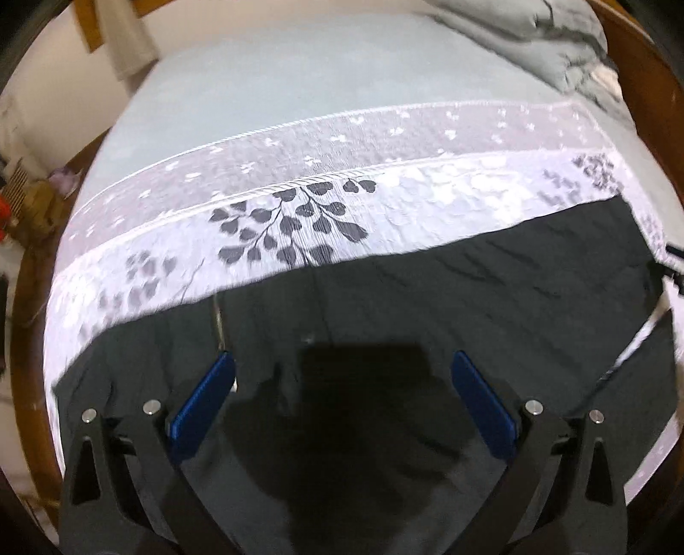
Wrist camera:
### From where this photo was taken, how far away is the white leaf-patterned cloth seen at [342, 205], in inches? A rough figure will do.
11

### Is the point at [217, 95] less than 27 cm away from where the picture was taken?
no

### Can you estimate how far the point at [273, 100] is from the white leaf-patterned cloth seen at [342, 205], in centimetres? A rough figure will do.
30

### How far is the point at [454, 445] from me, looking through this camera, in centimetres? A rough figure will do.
16

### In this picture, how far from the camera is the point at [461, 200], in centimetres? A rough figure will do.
28

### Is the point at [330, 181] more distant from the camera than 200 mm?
yes

